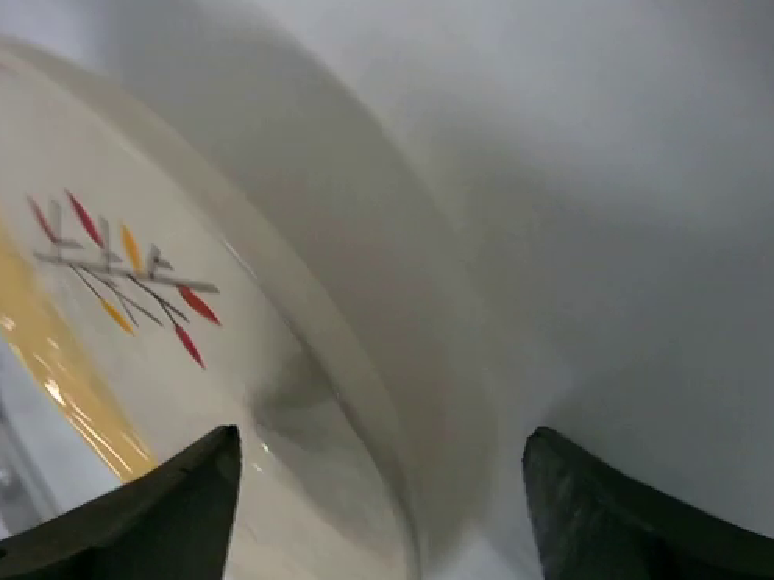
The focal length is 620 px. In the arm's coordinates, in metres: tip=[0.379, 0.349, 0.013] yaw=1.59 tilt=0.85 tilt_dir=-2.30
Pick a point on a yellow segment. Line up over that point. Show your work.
Yellow segment: at (30, 323)
Spot straight below the gripper: (433, 411)
Offset right in the image ≈ -0.152 m
Offset up in the image ≈ 0.007 m
Image right, in the arm's axes = (cos(yaw), sin(yaw)) = (cos(1.59), sin(1.59)) = (-0.019, 1.000)
Image up, in the arm's axes = (-sin(yaw), cos(yaw)) = (-1.000, -0.019)
Move = offset right * image right + offset up * image up = -0.152 * (-0.019, 1.000) + 0.007 * (-1.000, -0.019) = (-0.004, -0.152) m
Goal = tip + move = (0.379, 0.349) + (-0.004, -0.152) = (0.375, 0.197) m
Length of the move = sqrt((-0.004)^2 + (-0.152)^2) = 0.152 m
Lined up before the move (within 0.02 m)? 0.152 >= 0.02, so no
